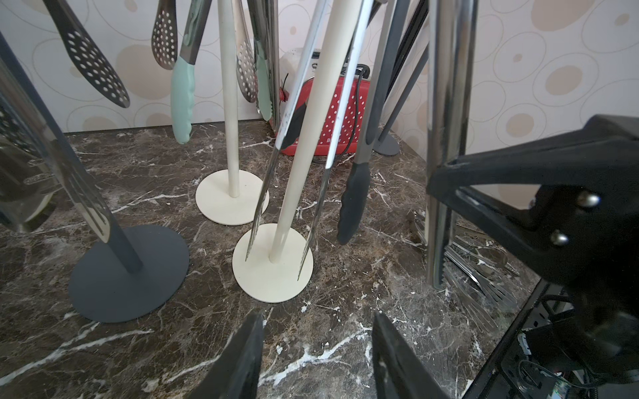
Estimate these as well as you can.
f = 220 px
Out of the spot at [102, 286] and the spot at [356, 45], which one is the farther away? Looks like the spot at [102, 286].
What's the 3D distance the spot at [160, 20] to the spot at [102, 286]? 32 cm or so.
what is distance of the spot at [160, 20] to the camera 22 cm.
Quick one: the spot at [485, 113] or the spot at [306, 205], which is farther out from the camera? It would be the spot at [485, 113].
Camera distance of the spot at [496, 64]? About 61 cm.
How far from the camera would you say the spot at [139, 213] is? It's 38 cm away.
